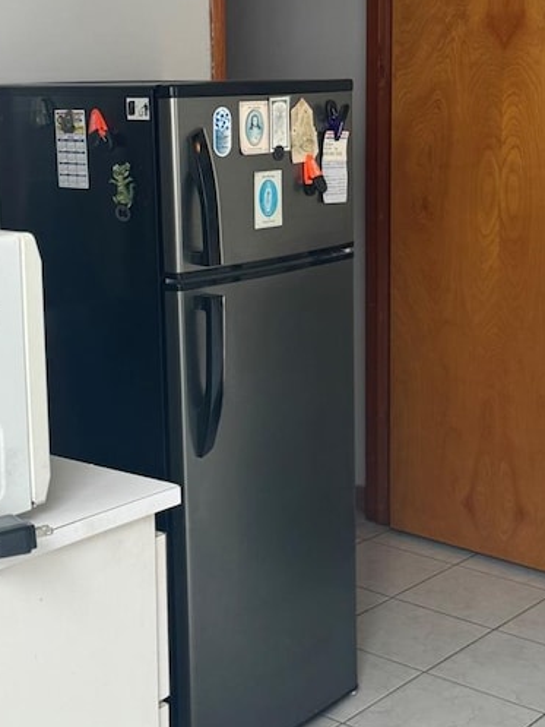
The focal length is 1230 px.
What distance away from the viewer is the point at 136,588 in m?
1.69

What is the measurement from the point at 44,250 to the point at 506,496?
67.0 inches

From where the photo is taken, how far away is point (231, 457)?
99.2 inches

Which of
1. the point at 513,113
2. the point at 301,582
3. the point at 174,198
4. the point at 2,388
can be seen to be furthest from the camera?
the point at 513,113

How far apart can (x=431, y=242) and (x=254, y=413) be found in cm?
130

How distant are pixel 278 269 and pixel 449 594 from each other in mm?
1354

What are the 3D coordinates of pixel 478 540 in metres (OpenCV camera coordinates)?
(0.62, 0.53, 3.73)

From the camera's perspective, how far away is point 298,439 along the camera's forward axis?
267cm

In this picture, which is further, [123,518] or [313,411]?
[313,411]

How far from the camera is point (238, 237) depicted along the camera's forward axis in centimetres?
241

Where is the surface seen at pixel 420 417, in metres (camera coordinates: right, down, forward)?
(0.45, 0.16, 3.80)

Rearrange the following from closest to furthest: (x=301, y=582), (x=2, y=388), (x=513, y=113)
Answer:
(x=2, y=388) < (x=301, y=582) < (x=513, y=113)

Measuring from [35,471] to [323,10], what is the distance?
274 centimetres

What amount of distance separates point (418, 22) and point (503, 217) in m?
0.62

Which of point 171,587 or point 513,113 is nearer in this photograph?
point 171,587

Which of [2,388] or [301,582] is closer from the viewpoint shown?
[2,388]

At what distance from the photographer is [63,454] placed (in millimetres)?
2645

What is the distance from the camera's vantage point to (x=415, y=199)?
3.67 m

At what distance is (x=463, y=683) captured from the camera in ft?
9.77

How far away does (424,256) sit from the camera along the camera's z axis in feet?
12.1

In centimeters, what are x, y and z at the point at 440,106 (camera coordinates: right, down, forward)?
(49, -74, 354)

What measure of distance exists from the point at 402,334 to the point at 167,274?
1.57 metres

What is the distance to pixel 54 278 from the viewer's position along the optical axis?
2558 millimetres
